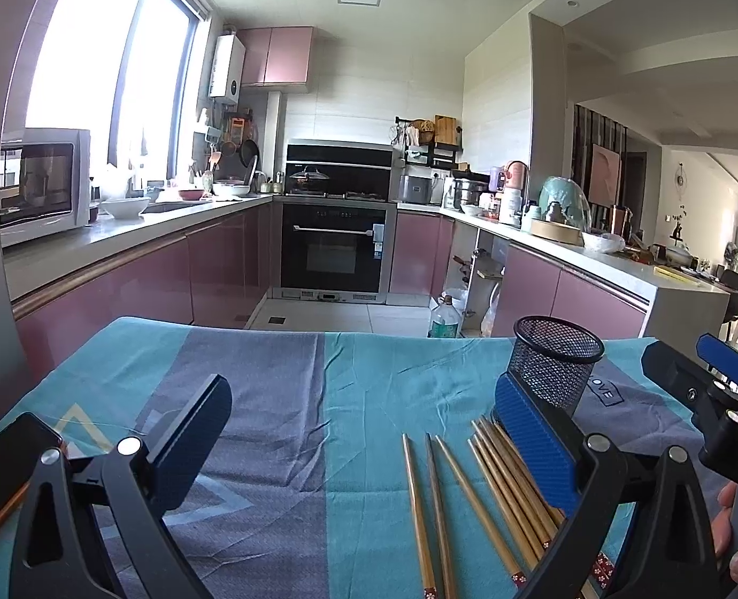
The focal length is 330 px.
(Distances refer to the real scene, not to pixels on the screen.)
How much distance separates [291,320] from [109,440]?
195.2 cm

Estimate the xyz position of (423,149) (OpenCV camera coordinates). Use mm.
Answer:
(471, -1280, 2586)

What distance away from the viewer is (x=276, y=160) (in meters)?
2.522

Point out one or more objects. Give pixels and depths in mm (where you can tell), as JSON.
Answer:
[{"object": "black mesh holder", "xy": [557, 365]}, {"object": "tablecloth", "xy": [274, 418], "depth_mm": 219}, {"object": "wooden chopsticks", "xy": [475, 503], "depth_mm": 160}, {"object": "smartphone", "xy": [1, 477]}]

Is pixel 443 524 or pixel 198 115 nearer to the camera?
pixel 443 524

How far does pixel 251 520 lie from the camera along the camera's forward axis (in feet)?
0.446

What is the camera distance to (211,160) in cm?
188.3

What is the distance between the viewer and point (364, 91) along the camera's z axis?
242.5 centimetres

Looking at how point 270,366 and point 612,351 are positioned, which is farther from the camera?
point 612,351

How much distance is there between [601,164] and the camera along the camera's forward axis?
269.3cm

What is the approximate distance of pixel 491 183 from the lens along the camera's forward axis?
6.270 feet

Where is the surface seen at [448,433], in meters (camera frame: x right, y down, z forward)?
(0.059, 0.099, 0.224)

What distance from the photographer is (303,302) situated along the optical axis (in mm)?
2421

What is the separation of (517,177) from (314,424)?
1.786m

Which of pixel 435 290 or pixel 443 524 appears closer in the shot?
pixel 443 524

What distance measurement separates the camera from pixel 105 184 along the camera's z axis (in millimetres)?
978

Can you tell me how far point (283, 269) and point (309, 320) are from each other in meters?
0.473

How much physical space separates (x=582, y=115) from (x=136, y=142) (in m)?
3.847
